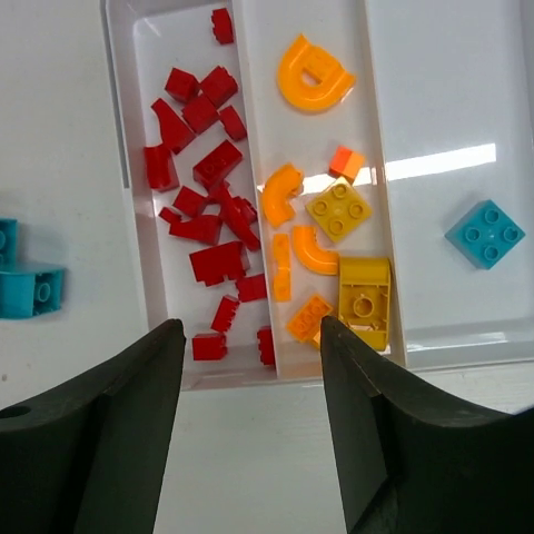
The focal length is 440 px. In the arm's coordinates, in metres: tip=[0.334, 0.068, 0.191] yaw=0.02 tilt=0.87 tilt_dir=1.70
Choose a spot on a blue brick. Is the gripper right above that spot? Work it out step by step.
Blue brick: pixel (485, 234)
Going straight down, the gripper lands at: (289, 295)
Offset right in the picture ≈ 0.123 m
Offset up in the picture ≈ 0.038 m
Picture right, in the arm's axes = (cos(yaw), sin(yaw)) = (cos(0.02), sin(0.02)) = (1.000, 0.020)
Picture up, in the arm's axes = (-sin(yaw), cos(yaw)) = (-0.020, 1.000)
Move = offset right × picture right + offset up × picture up = 0.123 × (1.000, 0.020) + 0.038 × (-0.020, 1.000) = (0.122, 0.040) m
Target = tip + move = (0.334, 0.068) + (0.122, 0.040) = (0.456, 0.108) m
Distance to move = √(0.122² + 0.040²) = 0.128 m
Lined up (within 0.02 m)? 0.128 ≥ 0.02, so no
